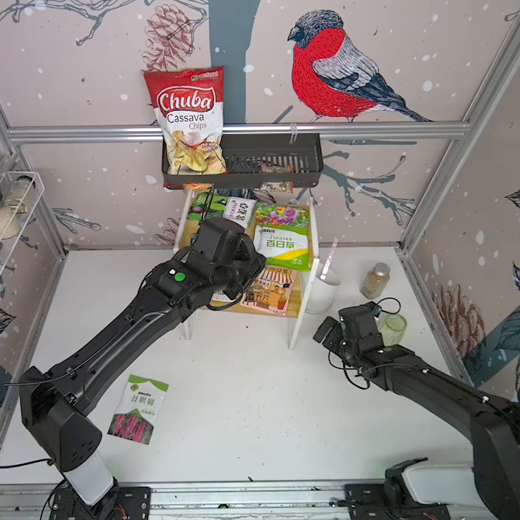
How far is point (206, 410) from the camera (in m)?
0.89
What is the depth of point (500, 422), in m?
0.44
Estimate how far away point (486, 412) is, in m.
0.46
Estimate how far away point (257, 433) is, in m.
0.85
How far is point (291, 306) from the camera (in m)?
0.88
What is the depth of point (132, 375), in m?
0.94
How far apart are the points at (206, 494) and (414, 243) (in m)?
1.02
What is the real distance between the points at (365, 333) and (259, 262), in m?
0.26
